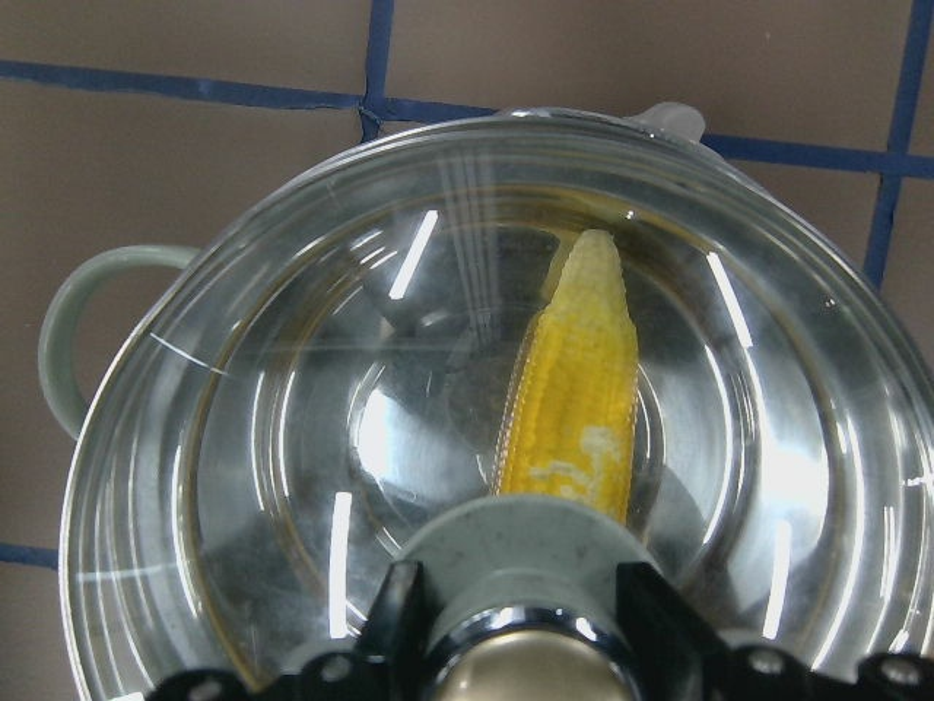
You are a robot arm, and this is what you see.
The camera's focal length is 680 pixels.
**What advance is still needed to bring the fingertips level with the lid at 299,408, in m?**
0.115

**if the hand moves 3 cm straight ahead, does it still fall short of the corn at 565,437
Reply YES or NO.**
YES

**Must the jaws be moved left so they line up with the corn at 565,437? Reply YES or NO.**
NO

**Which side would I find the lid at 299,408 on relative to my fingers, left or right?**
left

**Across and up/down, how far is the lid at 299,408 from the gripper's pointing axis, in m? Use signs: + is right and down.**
-0.080, -0.022

